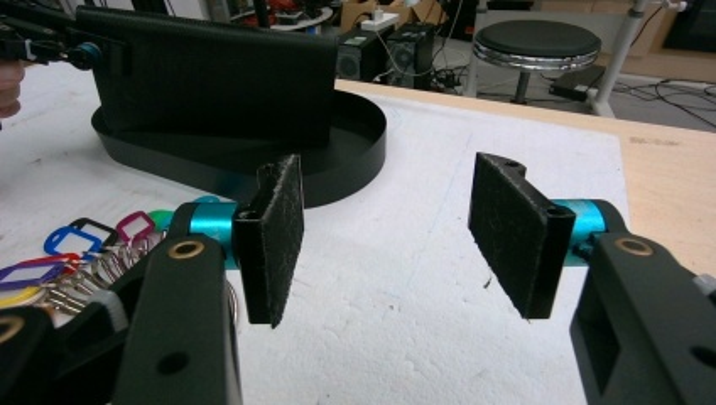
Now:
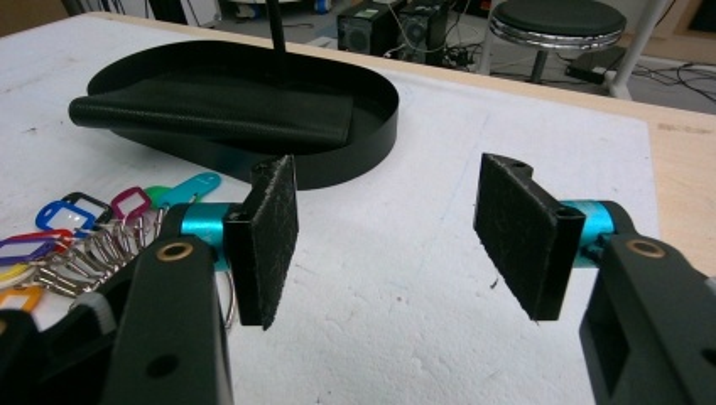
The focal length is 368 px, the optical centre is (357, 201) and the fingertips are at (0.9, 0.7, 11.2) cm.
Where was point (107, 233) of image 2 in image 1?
[113, 255]
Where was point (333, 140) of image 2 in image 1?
[326, 161]
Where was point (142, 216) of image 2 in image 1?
[147, 239]
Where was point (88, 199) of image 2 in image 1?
[94, 225]
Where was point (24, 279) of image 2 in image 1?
[35, 301]
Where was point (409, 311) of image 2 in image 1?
[401, 318]
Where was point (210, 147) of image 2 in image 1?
[209, 171]
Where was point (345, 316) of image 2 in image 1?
[341, 324]
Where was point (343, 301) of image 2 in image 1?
[339, 311]
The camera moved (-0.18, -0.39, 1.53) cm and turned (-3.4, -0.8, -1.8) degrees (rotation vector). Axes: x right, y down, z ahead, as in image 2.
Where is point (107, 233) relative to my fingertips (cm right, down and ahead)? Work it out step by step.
Match in image 1: (113, 255)
Lens distortion: small
With the camera's turn undone = (113, 255) rotated by (3.4, 0.8, 1.8) degrees = (121, 225)
Disparity in x = 121 − 107 = 14 px
Pixels from centre = 121 − 357 = -236 px
Depth = (focal length × move right − pixels from centre × move ahead) / disparity = (368 × (-0.18) − (-236) × 1.53) / 14 = (-66.24 − (-361.08)) / 14 = 294.84 / 14 = 21.1 cm
Right of the camera ≈ -14.5 cm
Down from the camera ≈ 1.8 cm
From the fingertips = (right, down, depth) − fingertips = (-14.5, 1.8, 21.1) − (0.9, 0.7, 11.2) = (-15.4, 1.1, 9.9) cm
Would closing now pinch that exact spot? no
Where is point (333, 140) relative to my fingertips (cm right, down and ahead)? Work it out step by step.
Match in image 1: (326, 161)
Lens distortion: small
With the camera's turn undone = (326, 161) rotated by (3.4, 0.8, 1.8) degrees = (333, 138)
Disparity in y = 138 − 140 = -2 px, too small to triangulate
Depth by eye ≈ 24.6 cm
Right of the camera = (x − centre x) × depth / focal length = (333 − 357) × 24.6 / 368 = -1.6 cm
Down from the camera = (y − centre y) × depth / focal length = (140 − 201) × 24.6 / 368 = -4.1 cm
From the fingertips = (right, down, depth) − fingertips = (-1.6, -4.1, 24.6) − (0.9, 0.7, 11.2) = (-2.5, -4.8, 13.4) cm
Would closing now pinch that exact spot? no
